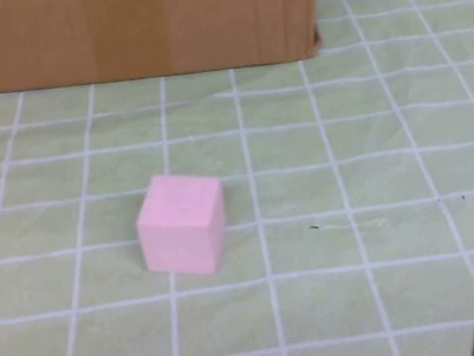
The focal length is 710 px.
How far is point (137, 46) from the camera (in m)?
0.463
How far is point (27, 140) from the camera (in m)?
0.440
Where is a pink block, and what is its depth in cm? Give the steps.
Location: (182, 224)
Edge pixels: (178, 273), (183, 175)
Apparent size = √((183 − 178)² + (273 − 175)²) = 98 px
True size ≈ 4.8 cm
Depth = focal length × true size ÷ apparent size = 710 × 4.8 ÷ 98 = 34.8 cm
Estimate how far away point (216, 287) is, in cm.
34.5
